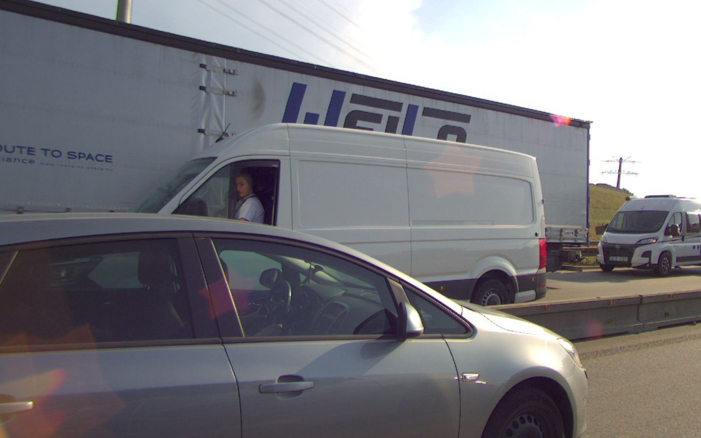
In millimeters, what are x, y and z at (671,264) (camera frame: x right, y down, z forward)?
(11950, 1631, 18067)

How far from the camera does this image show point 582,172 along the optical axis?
1200 cm

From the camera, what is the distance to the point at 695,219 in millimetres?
16460

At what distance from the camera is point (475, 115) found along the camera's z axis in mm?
10221

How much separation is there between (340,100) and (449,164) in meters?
2.89

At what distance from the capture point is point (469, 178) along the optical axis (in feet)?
22.1

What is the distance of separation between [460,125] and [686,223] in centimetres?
1115

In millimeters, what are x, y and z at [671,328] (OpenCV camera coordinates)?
(4568, 1505, 6920)

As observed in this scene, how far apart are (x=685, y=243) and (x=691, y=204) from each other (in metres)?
1.39

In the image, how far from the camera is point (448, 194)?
6.54 m

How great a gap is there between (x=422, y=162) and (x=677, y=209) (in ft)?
44.4

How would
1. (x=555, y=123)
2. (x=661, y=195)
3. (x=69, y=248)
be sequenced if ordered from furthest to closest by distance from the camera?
(x=661, y=195), (x=555, y=123), (x=69, y=248)

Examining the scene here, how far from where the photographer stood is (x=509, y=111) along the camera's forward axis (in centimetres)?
1070

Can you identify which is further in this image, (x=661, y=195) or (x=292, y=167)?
(x=661, y=195)

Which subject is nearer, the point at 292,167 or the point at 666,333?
the point at 292,167

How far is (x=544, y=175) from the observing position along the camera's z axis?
300 inches

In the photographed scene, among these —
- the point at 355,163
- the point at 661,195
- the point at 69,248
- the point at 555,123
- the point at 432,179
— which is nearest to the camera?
the point at 69,248

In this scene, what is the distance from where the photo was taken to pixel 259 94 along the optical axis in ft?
26.1

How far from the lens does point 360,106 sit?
29.1 feet

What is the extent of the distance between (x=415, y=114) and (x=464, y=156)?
2959mm

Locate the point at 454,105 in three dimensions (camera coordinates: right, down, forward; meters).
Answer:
(2.13, -2.21, 10.01)

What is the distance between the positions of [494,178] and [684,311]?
12.6ft

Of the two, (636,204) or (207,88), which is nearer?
(207,88)
